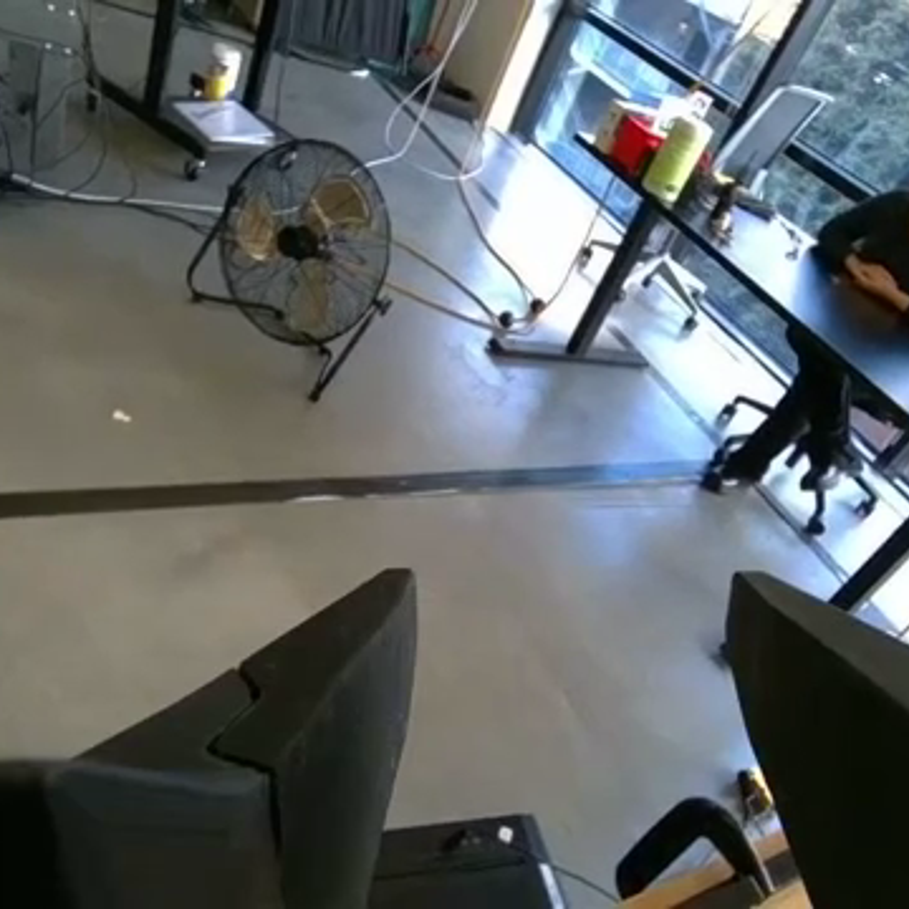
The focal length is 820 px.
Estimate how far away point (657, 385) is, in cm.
326.5
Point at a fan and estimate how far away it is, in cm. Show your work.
Pixel: (299, 236)
Edges: (228, 198), (380, 315)
Size in pixels = √((380 - 228)² + (315 - 198)²) = 192 px
True size ≈ 52.5 cm
Distance = focal length · true size / size in pixels = 820 · 52.5 / 192 = 224.2 cm
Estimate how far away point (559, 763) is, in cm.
166.0
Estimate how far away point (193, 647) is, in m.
1.52
